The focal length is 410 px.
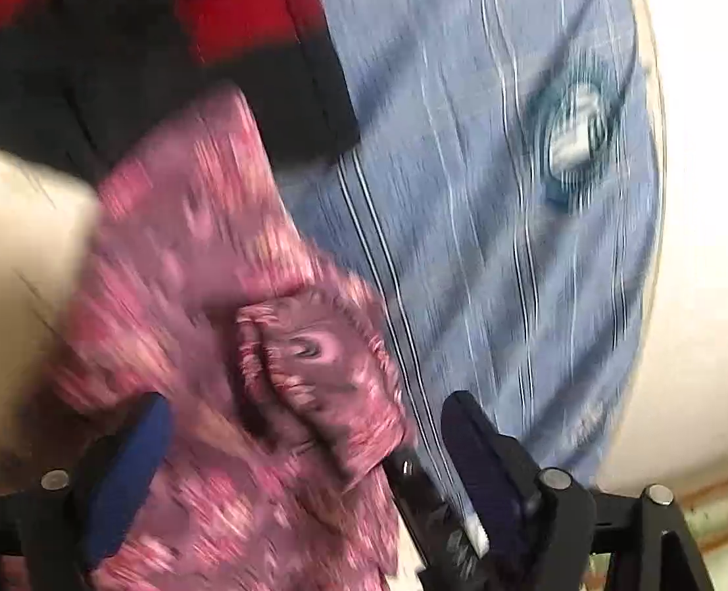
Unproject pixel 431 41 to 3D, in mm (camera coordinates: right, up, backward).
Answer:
(58, 196, -268)

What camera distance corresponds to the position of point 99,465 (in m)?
0.07

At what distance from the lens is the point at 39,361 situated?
0.415 feet

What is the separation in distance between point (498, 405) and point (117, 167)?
0.44 meters

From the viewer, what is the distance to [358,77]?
271 mm

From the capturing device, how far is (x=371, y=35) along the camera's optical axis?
257mm

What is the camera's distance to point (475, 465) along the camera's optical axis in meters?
0.10

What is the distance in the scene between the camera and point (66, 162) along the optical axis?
0.13 m

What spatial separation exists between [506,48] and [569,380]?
0.39 meters

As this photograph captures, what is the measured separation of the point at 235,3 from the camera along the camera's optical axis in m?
0.18

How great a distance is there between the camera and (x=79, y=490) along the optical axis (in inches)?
2.37

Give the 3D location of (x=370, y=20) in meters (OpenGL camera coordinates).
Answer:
(0.011, 0.204, -0.251)

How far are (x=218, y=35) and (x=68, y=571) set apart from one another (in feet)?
0.80

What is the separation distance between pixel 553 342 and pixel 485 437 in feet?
1.25
